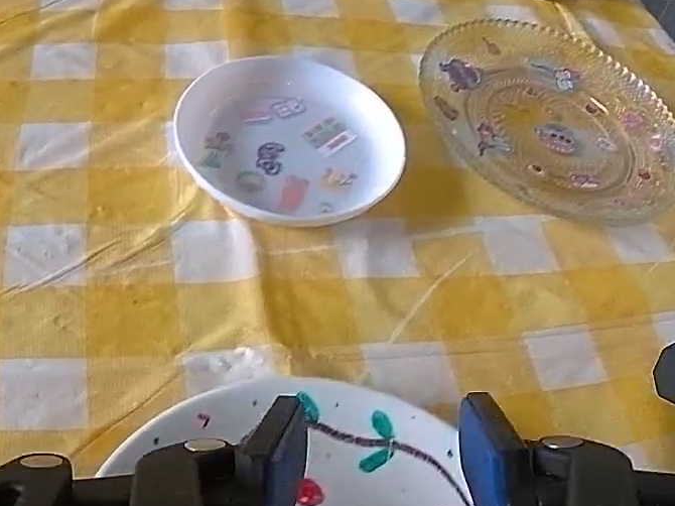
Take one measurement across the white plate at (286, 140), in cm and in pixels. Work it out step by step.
Real size ~ 9.4 cm
Opposite edges: (175, 141), (404, 141)
Size in pixels = 404 - 175 = 229 px
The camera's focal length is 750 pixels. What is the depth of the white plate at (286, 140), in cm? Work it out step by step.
Depth = focal length * real size / size in pixels = 750 * 9.4 / 229 = 30.8 cm
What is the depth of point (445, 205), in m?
0.31
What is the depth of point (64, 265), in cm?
24.8
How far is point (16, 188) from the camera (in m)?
0.26
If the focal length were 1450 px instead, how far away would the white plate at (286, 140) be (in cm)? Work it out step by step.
Depth = focal length * real size / size in pixels = 1450 * 9.4 / 229 = 59.5 cm
